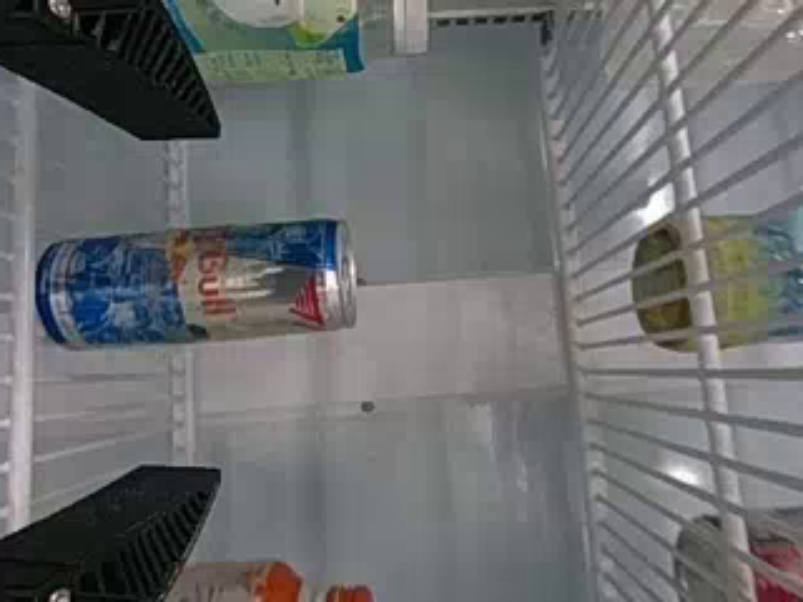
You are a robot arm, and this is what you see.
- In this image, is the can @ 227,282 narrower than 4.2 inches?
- yes
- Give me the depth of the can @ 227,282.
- 23.0 centimeters
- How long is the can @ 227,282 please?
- 13.5 centimeters
